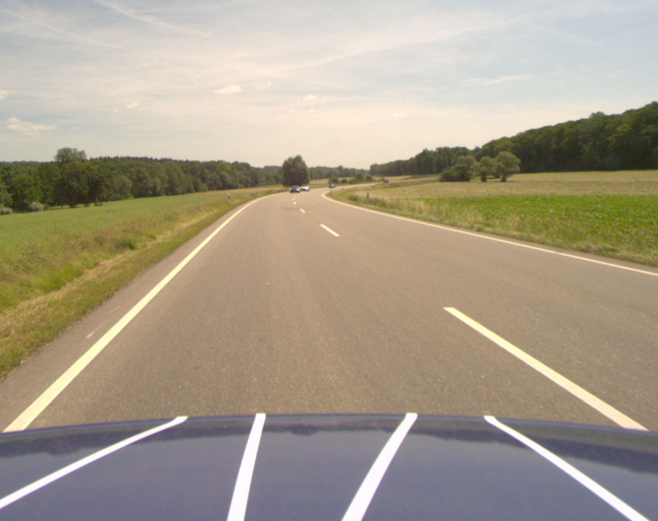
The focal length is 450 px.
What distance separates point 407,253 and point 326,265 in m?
2.44

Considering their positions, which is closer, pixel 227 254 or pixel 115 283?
pixel 115 283

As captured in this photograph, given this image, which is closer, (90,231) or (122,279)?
(122,279)

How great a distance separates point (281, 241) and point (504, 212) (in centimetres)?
2572

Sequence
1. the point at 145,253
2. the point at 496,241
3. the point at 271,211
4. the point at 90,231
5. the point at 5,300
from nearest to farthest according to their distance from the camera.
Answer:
the point at 5,300 → the point at 145,253 → the point at 496,241 → the point at 90,231 → the point at 271,211

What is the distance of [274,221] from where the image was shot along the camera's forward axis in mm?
20156

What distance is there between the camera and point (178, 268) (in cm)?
908

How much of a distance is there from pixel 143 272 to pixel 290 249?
422cm

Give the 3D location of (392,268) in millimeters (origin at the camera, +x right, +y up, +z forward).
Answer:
(1151, -131, 9120)

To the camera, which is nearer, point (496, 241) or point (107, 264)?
point (107, 264)

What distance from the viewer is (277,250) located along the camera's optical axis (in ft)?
37.4

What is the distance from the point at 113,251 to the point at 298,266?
658 cm

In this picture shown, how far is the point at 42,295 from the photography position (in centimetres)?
793

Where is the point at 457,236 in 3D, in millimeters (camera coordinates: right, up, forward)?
(3730, 784, 14324)

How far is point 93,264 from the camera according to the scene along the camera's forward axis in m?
10.8

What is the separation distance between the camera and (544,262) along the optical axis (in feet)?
32.9

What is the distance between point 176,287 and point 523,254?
7.85m

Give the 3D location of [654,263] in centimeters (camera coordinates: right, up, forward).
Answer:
(630, 4, 1008)

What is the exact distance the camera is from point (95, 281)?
834 cm

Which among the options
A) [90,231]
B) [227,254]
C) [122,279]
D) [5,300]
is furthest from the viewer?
[90,231]

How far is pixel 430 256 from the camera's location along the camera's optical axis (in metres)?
10.8

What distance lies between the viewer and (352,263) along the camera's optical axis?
959 centimetres

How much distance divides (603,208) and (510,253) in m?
27.5
